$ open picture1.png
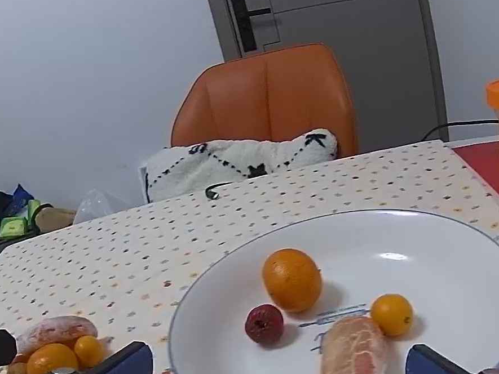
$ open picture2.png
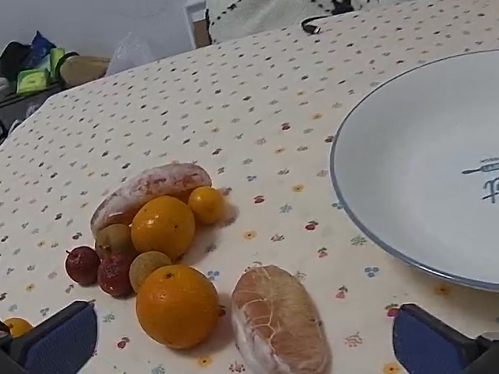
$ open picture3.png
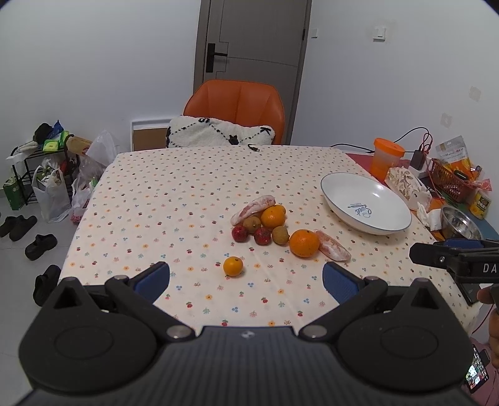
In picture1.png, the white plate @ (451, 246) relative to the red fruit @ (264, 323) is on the right.
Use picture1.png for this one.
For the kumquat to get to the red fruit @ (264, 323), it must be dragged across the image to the left.
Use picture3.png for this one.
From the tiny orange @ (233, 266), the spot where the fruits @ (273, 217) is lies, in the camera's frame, 5.7 centimetres right, 5.8 centimetres up and 7.4 centimetres forward.
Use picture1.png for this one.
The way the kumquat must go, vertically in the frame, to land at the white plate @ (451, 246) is up.
